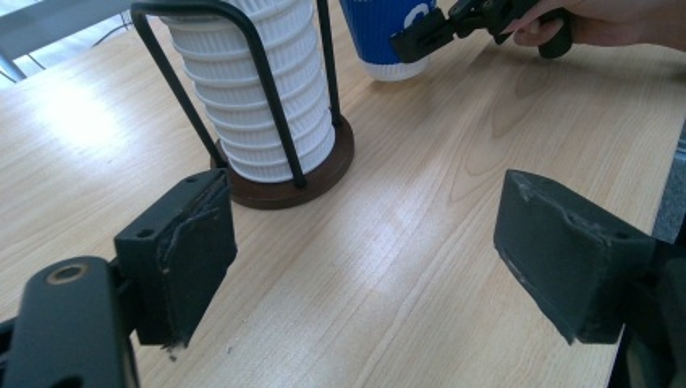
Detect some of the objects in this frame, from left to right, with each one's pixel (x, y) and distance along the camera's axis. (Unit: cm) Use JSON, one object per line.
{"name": "white paper cup", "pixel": [203, 36], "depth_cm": 16.3}
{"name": "white paper cup", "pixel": [220, 96], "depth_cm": 18.9}
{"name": "white paper cup", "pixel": [233, 67], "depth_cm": 17.4}
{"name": "white paper cup", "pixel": [253, 113], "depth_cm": 19.4}
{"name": "white paper cup", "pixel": [266, 134], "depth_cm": 20.5}
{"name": "white paper cup", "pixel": [279, 172], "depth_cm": 22.7}
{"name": "white paper cup", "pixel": [290, 78], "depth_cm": 18.8}
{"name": "white paper cup", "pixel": [296, 31], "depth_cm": 17.7}
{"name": "white paper cup", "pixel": [303, 143], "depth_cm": 22.0}
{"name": "black metal cup holder", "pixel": [304, 188], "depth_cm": 23.0}
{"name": "blue paper cup", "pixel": [371, 23], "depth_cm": 24.7}

